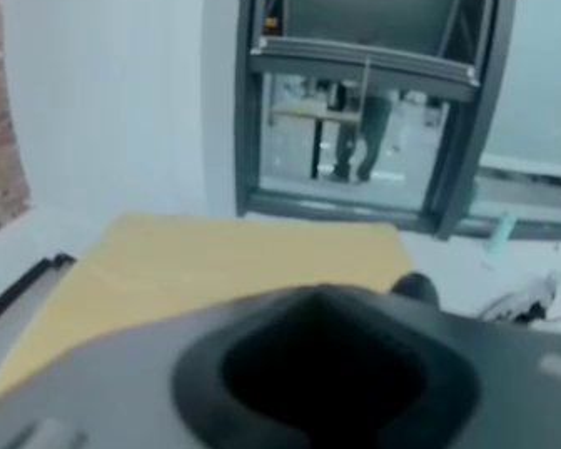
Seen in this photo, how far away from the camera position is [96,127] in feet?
2.465

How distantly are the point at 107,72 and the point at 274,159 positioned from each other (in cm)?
83.7

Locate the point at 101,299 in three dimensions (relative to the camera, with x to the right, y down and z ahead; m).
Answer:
(-0.274, 0.125, 0.361)

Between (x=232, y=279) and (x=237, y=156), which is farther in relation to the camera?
(x=237, y=156)

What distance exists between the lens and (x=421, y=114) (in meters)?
0.940

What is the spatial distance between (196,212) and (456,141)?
1.041 m

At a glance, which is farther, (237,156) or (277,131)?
(277,131)

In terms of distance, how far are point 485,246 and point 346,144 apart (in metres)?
0.844

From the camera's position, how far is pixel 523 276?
2.733ft

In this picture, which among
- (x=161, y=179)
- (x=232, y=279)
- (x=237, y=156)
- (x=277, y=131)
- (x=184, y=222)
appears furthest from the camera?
(x=277, y=131)

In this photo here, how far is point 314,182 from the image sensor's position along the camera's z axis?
4.328 ft

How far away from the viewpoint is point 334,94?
0.990m

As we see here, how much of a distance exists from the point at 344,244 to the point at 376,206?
2.530 ft

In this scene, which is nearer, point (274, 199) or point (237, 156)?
point (237, 156)

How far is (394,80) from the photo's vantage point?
709mm

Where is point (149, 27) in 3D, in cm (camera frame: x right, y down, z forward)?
(-38.8, -51.5, 52.8)

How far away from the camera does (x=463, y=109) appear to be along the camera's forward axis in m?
0.763

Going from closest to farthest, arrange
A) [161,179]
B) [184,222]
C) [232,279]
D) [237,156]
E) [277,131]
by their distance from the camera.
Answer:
[232,279], [184,222], [161,179], [237,156], [277,131]

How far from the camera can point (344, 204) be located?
3.835 ft

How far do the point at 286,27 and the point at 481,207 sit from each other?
1407mm

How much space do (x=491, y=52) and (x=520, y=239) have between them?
96.9 centimetres

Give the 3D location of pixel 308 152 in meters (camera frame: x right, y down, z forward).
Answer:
(0.136, -0.360, 1.227)

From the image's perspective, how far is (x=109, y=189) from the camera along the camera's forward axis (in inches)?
35.12
